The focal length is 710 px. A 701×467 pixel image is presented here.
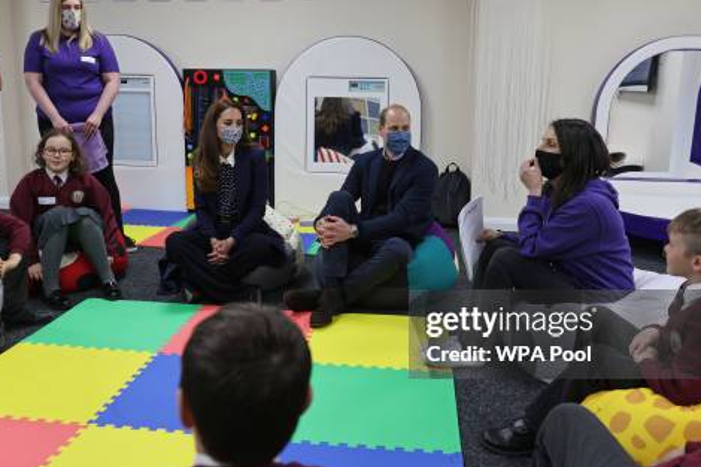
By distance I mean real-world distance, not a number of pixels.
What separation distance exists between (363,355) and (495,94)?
294 cm

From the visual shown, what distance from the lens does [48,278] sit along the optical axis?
3.82 m

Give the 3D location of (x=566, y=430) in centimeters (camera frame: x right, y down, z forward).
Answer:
(54, 49, 181)

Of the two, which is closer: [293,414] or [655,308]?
[293,414]

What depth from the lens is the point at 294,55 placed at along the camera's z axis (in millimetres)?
5990

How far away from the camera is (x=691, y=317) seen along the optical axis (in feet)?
6.74

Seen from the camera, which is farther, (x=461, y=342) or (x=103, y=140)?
(x=103, y=140)

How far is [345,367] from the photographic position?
10.1ft

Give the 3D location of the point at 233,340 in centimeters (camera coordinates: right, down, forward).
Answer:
(-16, 15, 99)

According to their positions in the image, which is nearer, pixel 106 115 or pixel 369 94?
pixel 106 115

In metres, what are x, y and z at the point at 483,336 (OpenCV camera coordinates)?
(0.62, 0.48, 3.33)

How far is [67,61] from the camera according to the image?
4.38 meters

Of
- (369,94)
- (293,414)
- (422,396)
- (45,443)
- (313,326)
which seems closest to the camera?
(293,414)

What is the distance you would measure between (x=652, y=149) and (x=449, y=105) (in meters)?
1.66

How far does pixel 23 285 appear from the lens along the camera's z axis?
3.49m

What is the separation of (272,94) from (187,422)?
518 cm

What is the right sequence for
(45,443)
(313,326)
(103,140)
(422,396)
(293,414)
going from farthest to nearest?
(103,140) → (313,326) → (422,396) → (45,443) → (293,414)

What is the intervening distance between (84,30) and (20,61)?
224 cm

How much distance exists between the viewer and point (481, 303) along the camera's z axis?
3266 millimetres

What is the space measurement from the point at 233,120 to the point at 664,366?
8.03 ft

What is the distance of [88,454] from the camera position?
235cm

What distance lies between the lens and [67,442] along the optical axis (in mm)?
2415

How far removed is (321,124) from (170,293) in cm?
251
